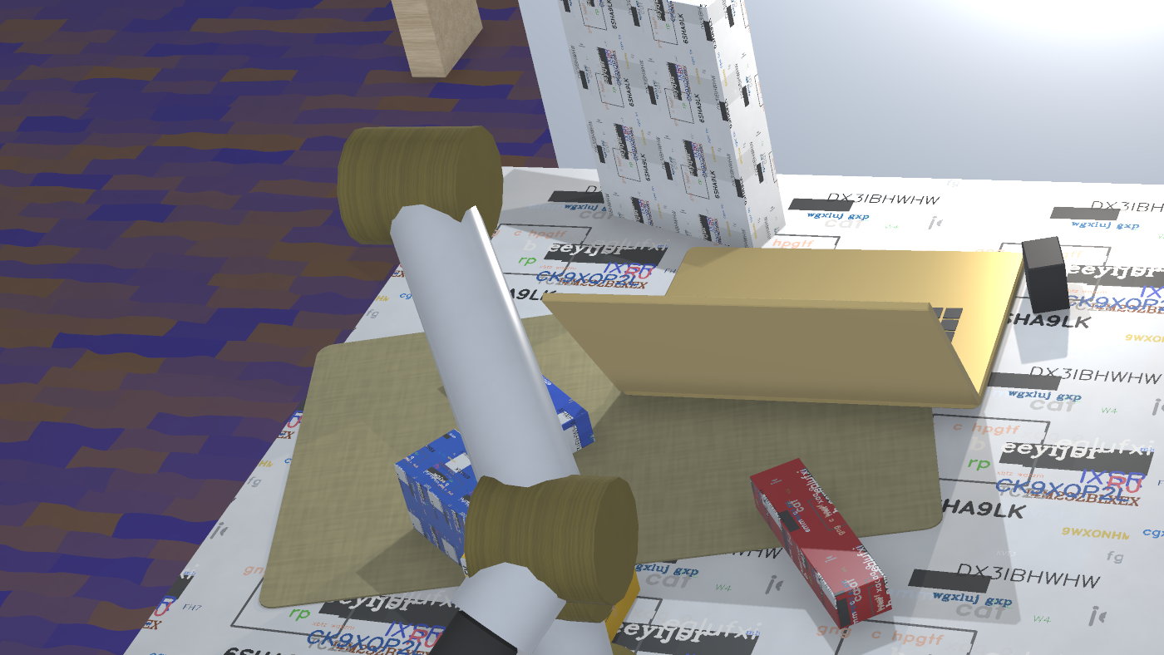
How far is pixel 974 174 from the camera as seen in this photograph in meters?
2.85

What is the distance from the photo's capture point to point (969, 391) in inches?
87.82

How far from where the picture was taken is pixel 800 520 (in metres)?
2.13

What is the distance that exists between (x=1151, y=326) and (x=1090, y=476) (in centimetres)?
22.2

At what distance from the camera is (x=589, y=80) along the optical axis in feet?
8.40

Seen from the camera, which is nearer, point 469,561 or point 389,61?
point 469,561

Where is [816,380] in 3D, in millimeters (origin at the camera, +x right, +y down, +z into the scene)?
(213, 48, 2269)

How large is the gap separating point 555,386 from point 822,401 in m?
0.25

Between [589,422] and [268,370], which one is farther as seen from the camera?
[268,370]

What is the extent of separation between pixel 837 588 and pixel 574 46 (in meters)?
0.74

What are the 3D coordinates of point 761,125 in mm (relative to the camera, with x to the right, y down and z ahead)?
(180, -203, 2505)

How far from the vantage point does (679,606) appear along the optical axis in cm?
213.0

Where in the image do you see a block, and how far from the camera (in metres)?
[1045,274], 2.341 metres

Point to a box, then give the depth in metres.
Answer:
[821,544], 2.099 metres

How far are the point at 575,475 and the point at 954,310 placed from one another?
85.8 centimetres

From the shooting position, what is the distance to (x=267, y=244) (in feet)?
12.98

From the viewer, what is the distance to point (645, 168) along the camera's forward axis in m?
2.58

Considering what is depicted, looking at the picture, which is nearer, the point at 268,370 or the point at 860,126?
the point at 860,126

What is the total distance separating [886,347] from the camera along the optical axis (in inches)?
85.30
